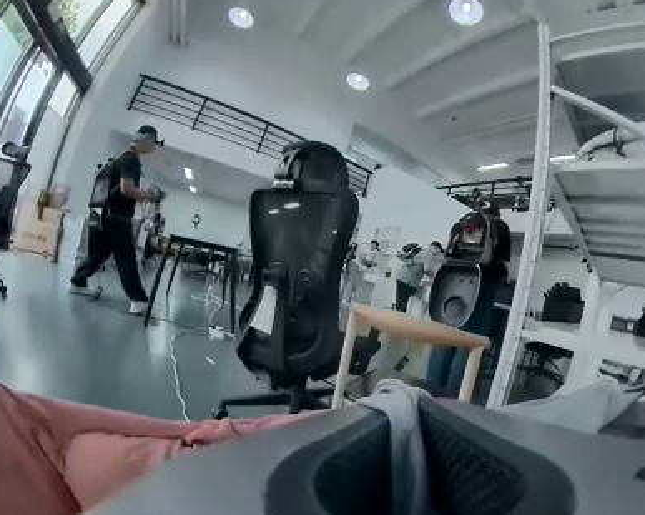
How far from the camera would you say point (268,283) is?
3.0 ft.
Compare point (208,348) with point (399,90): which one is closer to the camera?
Point (208,348).
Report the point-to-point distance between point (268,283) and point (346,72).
24.6 ft.
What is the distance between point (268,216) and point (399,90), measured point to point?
24.9 ft.
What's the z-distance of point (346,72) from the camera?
20.5 ft.
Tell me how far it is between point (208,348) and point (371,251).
12.8 ft.
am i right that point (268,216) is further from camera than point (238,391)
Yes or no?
No.
